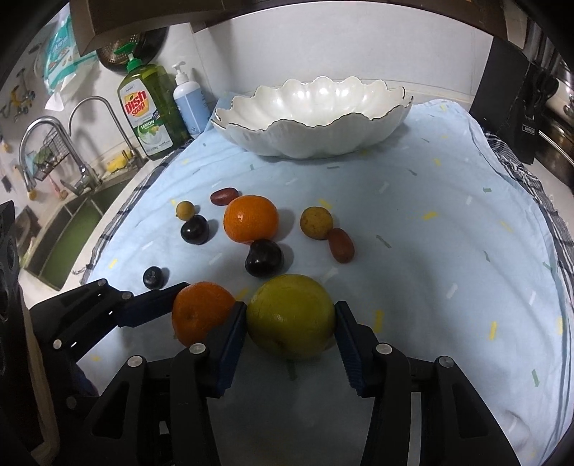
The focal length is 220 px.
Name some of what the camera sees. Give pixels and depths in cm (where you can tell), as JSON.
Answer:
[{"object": "pump bottle", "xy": [190, 104], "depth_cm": 34.5}, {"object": "white scalloped bowl", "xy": [312, 136], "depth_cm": 19.3}, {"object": "green dish soap bottle", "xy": [149, 111], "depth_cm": 31.3}, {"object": "sink", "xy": [72, 237]}, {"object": "light blue cloth", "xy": [431, 251], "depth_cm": 14.6}, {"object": "blueberry", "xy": [153, 278], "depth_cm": 16.9}]

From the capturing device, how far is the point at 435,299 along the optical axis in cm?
12.4

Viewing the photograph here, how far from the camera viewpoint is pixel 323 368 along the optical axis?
113mm

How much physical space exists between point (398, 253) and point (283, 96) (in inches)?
14.45

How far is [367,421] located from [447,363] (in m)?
0.059

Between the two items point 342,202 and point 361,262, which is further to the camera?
point 342,202

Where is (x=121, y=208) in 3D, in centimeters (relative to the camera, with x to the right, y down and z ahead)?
(-28.9, -6.5, 29.4)

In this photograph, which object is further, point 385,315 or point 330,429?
point 385,315

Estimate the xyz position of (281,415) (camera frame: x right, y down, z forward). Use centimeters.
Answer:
(-0.5, 9.5, 9.8)

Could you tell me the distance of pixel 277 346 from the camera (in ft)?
0.327

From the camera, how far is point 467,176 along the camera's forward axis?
0.191 metres

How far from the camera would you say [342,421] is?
90 millimetres

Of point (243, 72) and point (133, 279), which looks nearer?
point (133, 279)

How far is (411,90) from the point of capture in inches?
12.63

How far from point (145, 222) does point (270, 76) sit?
1.212 ft

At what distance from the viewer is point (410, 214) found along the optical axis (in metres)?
0.172

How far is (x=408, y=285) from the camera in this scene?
0.135 meters

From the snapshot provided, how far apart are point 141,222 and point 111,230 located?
80mm
